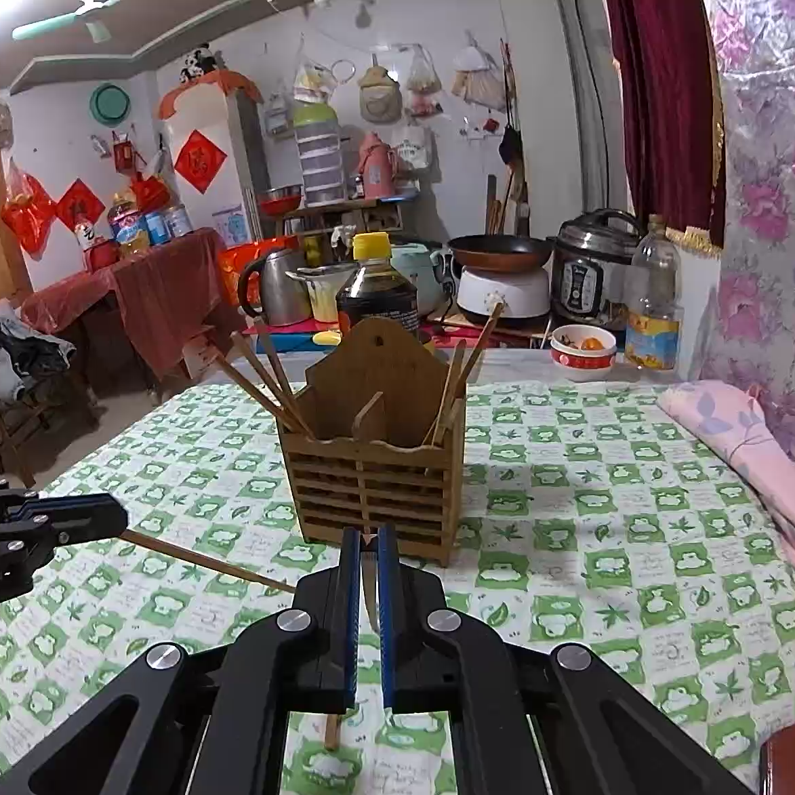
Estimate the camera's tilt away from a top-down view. ~65°.
